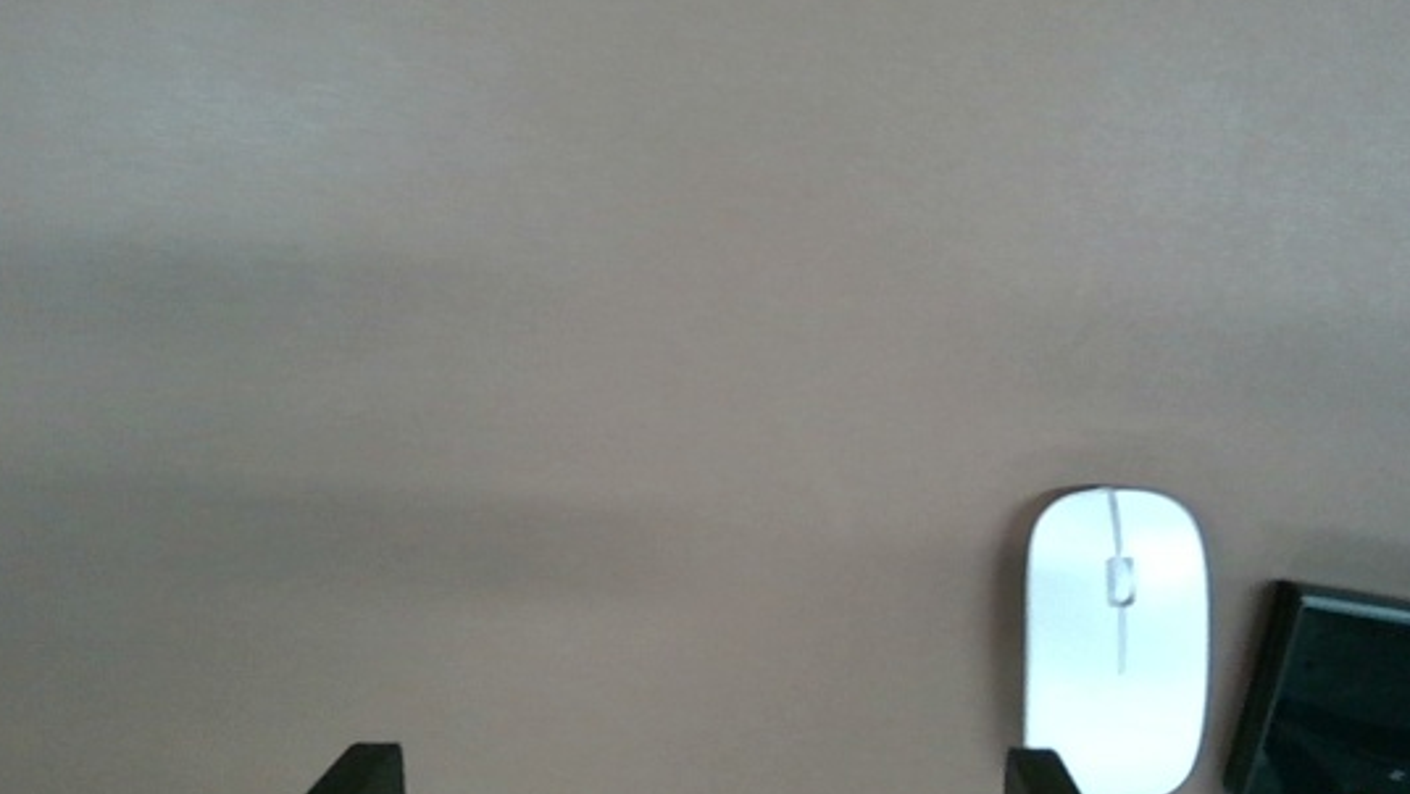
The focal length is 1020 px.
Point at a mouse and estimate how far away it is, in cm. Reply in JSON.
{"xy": [1119, 577], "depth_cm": 32.1}
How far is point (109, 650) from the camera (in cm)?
35.4
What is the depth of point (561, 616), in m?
0.35
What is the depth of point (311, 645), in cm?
35.2
